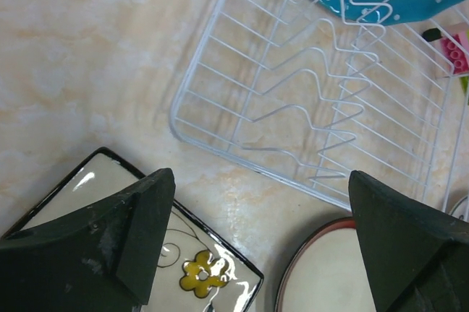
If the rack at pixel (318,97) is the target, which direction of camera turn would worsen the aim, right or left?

Left

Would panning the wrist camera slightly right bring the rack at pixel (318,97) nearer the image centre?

Yes

